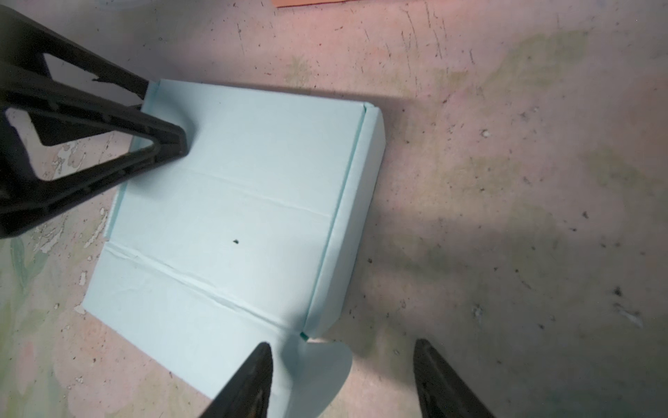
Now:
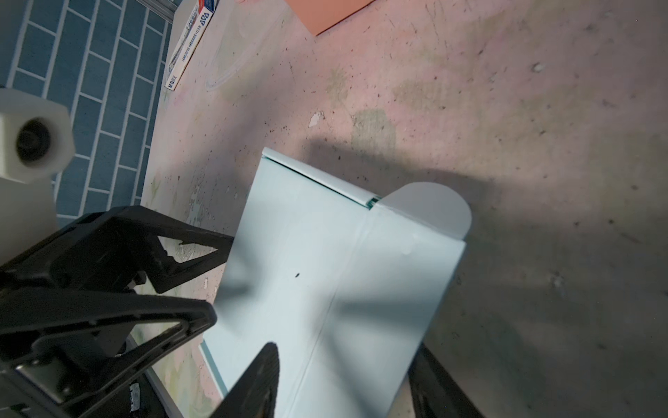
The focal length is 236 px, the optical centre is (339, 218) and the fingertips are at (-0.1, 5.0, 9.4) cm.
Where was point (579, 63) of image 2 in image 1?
[513, 141]
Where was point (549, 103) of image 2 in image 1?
[490, 167]
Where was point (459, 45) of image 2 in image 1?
[428, 87]
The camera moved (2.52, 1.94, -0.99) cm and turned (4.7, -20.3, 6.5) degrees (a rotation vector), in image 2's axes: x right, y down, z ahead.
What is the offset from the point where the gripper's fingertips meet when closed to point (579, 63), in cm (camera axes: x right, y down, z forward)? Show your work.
Match in image 1: (513, 141)
Lens distortion: small
With the camera's turn undone = (513, 141) rotated by (-4.7, 20.3, -6.5) degrees = (671, 101)
Parallax in x = 671 - 579 = 92 px
Pixels from centre = 671 - 339 = 332 px
Depth = (focal length * move right - pixels from centre * move ahead) / parallax = (236 * 2.52 - 332 * (-0.99)) / 92 = (594.72 - (-328.68)) / 92 = 923.4 / 92 = 10.0 cm
Right of the camera ~ 10.2 cm
Down from the camera ~ -6.2 cm
Offset = (right, down, depth) - fingertips = (10.2, -6.2, 10.0) - (-0.1, 5.0, 9.4) = (10.3, -11.2, 0.6) cm
If I closed now, would that point be between the fingertips? no
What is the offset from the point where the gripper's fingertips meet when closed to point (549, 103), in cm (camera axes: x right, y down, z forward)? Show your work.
Match in image 1: (490, 167)
Lens distortion: small
With the camera's turn undone = (490, 167) rotated by (-4.7, 20.3, -6.5) degrees = (635, 143)
Parallax in x = 635 - 549 = 86 px
Pixels from centre = 635 - 339 = 296 px
Depth = (focal length * move right - pixels from centre * move ahead) / parallax = (236 * 2.52 - 296 * (-0.99)) / 86 = (594.72 - (-293.04)) / 86 = 887.76 / 86 = 10.3 cm
Right of the camera ~ 9.2 cm
Down from the camera ~ -4.7 cm
Offset = (right, down, depth) - fingertips = (9.2, -4.7, 10.3) - (-0.1, 5.0, 9.4) = (9.3, -9.7, 0.9) cm
If I closed now, would that point be between the fingertips? no
